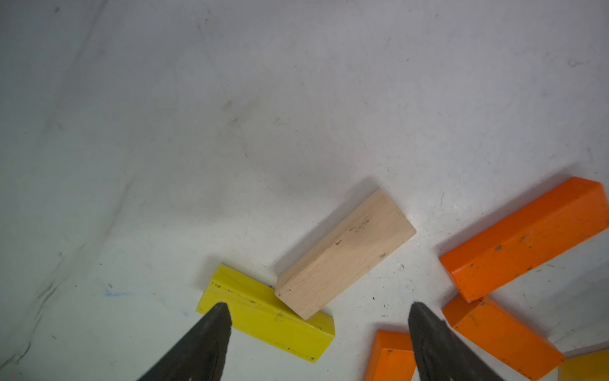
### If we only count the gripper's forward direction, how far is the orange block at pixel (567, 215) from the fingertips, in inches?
1.5

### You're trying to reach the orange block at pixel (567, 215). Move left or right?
right

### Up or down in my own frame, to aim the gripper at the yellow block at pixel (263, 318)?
down

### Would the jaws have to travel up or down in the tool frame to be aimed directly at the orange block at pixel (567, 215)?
up

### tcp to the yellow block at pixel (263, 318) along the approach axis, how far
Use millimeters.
27

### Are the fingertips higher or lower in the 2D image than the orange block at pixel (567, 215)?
Lower

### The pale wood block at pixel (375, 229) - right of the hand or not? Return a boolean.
True

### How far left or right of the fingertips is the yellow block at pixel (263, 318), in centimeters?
3.4 left

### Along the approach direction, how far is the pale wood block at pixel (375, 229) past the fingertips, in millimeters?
35

